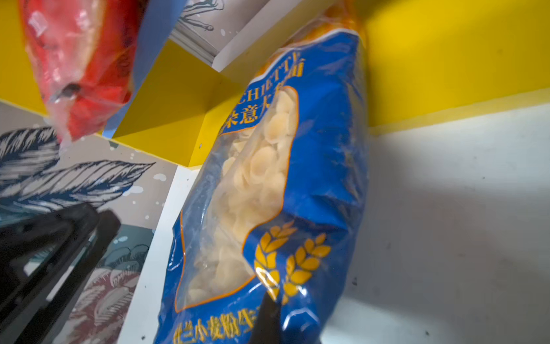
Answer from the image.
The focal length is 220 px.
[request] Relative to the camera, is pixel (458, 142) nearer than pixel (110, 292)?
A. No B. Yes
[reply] B.
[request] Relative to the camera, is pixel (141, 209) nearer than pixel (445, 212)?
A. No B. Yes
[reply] A.
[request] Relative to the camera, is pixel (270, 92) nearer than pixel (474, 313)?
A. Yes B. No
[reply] B.
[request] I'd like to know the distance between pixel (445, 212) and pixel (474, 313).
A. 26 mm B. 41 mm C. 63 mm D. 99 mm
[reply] B.
